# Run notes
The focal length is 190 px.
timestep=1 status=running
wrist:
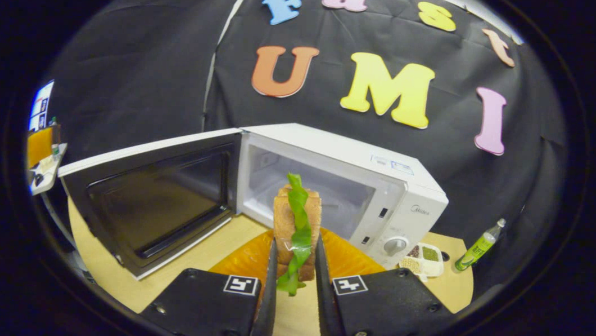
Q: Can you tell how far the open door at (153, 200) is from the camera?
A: Estimated at 22.0 centimetres.
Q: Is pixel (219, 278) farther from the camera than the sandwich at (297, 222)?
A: No.
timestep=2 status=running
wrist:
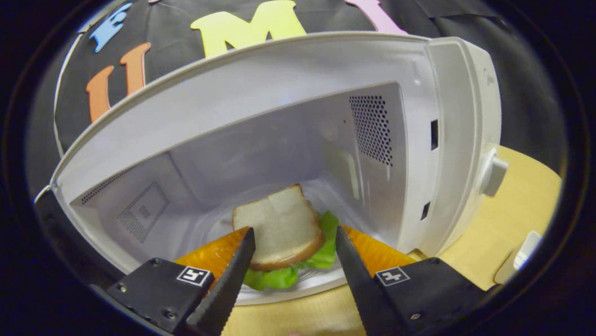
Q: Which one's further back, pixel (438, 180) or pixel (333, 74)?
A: Pixel (438, 180) is the farther one.
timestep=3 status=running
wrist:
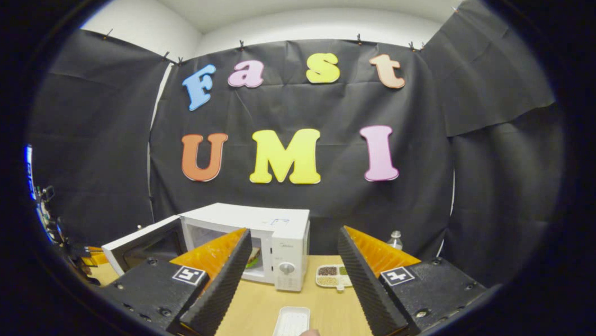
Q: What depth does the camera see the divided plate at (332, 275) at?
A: Somewhere near 52.9 centimetres.
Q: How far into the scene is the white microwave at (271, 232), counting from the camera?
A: It's roughly 46.9 centimetres from the lens.
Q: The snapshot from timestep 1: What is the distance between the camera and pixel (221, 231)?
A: Roughly 38.9 centimetres.
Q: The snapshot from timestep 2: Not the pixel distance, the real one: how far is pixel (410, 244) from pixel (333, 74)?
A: Roughly 21.6 centimetres.
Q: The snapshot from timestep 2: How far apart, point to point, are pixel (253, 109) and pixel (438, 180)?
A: I get 15.6 centimetres.
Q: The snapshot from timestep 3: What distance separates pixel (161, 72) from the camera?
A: Approximately 93.4 centimetres.
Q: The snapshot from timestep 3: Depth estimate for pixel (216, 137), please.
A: I'd say 93.0 centimetres.
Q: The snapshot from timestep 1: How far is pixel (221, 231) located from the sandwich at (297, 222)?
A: Somewhere around 35.6 centimetres.
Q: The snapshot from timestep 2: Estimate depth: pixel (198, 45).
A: Pixel (198, 45) sits about 32.8 centimetres away.
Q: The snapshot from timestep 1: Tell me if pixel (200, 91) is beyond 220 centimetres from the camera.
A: No.
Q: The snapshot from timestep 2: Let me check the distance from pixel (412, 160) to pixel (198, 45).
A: Around 56.7 centimetres, point to point.
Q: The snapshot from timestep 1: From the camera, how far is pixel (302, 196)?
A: About 12.4 centimetres from the camera.
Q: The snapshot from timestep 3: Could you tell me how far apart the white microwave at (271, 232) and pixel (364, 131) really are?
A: approx 68.0 centimetres
